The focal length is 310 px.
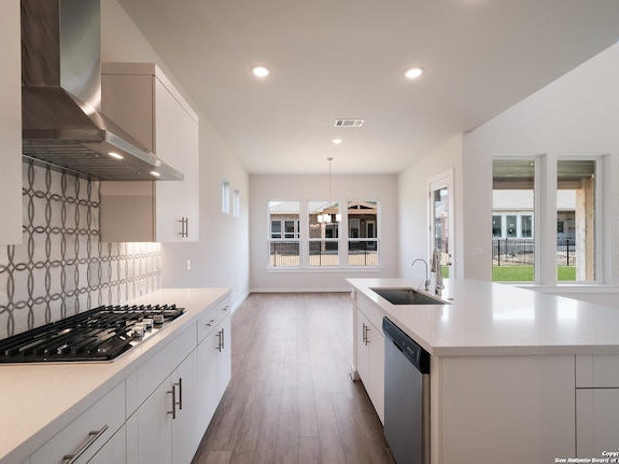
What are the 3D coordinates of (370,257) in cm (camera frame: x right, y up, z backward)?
(154, -65, -786)

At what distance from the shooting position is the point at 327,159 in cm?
616

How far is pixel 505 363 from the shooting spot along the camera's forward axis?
127 centimetres

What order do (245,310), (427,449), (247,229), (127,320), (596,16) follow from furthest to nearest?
(247,229)
(245,310)
(596,16)
(127,320)
(427,449)

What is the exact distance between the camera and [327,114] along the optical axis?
151 inches

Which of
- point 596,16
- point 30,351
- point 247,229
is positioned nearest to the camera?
point 30,351

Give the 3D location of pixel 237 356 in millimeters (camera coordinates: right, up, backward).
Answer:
(-822, -1418, -3510)

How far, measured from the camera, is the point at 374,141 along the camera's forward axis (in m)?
5.03

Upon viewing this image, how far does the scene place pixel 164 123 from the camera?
191 centimetres

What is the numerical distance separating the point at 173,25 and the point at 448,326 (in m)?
2.62

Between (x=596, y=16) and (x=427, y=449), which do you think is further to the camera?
(x=596, y=16)

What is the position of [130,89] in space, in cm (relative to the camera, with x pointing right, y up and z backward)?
(-104, 82, -178)

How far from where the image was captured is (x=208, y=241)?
155 inches

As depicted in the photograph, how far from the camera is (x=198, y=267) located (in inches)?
139

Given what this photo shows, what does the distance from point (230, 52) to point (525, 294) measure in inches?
117

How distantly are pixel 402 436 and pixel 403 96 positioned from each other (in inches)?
123

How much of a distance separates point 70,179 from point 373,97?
2884 millimetres

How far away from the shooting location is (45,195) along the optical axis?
4.97 feet

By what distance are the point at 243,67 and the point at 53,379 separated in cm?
262

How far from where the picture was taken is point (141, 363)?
3.90 ft

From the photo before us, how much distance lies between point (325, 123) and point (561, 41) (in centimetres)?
243

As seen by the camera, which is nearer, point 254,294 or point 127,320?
point 127,320

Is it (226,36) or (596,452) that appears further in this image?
(226,36)
